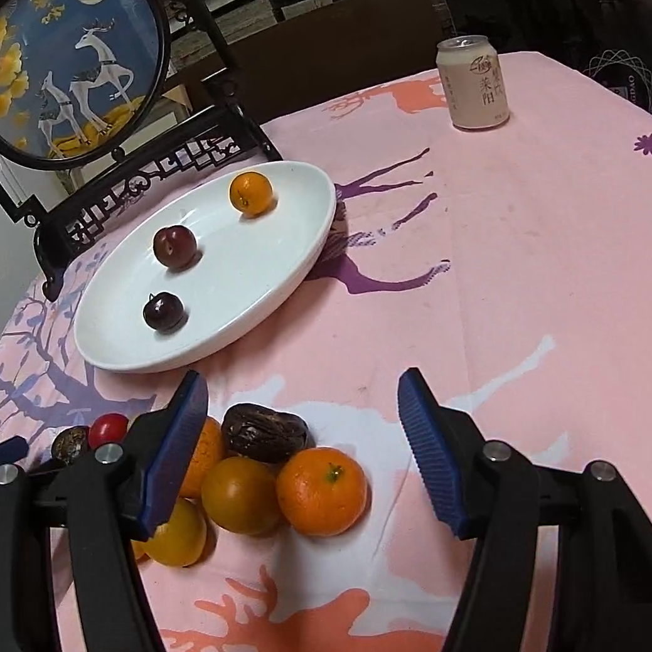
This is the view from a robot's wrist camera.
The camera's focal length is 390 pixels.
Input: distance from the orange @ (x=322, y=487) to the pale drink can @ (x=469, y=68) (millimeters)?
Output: About 352 millimeters.
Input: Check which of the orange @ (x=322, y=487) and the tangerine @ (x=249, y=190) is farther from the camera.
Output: The tangerine.
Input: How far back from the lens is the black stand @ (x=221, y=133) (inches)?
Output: About 19.8 inches.
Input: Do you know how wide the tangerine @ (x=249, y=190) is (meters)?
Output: About 0.041 meters.
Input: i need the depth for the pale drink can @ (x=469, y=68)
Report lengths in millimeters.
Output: About 298 millimeters.
